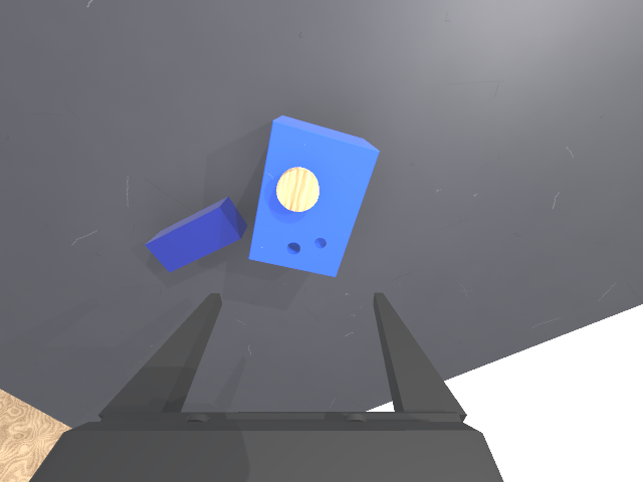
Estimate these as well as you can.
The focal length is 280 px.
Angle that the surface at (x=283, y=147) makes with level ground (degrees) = 0
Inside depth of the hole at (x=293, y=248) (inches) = 0.5
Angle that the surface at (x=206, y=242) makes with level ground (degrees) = 0
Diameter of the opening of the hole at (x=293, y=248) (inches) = 0.3
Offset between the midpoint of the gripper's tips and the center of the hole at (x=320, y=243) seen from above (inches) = 0.6
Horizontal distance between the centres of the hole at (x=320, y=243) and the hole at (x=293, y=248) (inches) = 0.7
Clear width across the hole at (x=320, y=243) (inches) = 0.3
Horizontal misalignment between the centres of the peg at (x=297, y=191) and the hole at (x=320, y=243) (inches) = 1.5
